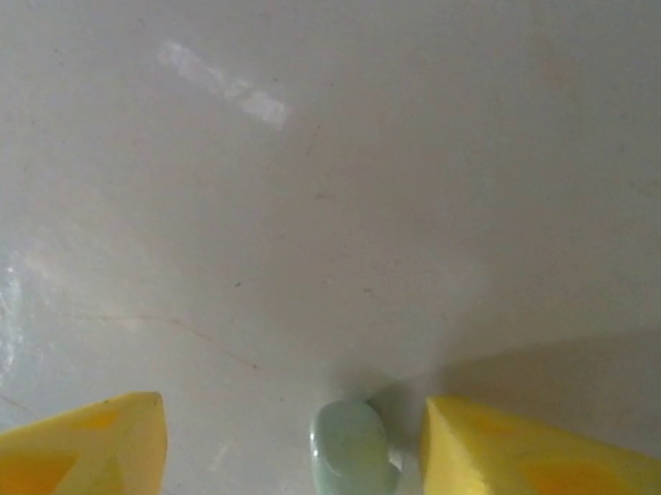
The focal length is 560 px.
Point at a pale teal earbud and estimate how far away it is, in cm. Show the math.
Pixel: (355, 477)
Edge pixels: (312, 470), (388, 444)
Apparent size = √((388 − 312)² + (470 − 444)²) = 80 px
Physical size ≈ 1.4 cm
Depth = focal length × physical size / apparent size = 560 × 1.4 / 80 = 9.8 cm
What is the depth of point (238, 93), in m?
0.083
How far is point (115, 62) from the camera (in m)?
0.089
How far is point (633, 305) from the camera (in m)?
0.074
